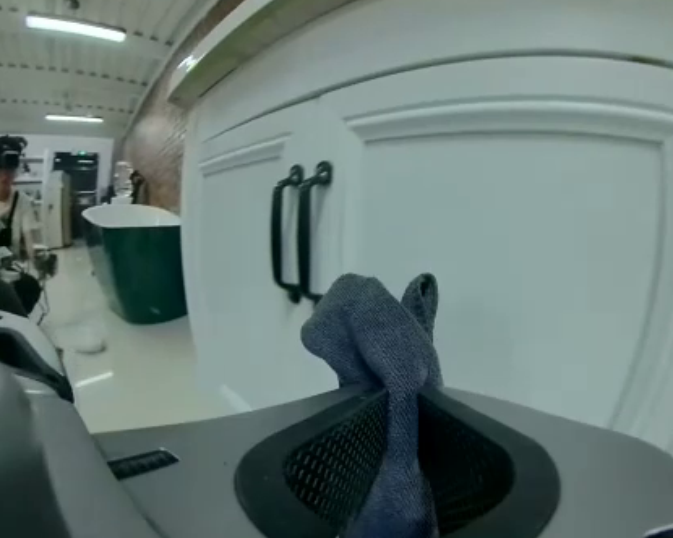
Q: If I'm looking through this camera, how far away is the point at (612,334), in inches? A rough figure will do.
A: 3 in.
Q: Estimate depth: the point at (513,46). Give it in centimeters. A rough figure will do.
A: 9 cm.
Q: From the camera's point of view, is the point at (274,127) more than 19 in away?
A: No.
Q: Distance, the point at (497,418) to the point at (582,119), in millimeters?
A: 153 mm.
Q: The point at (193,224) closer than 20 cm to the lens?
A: No.
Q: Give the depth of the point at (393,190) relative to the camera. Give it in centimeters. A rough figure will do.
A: 16 cm.
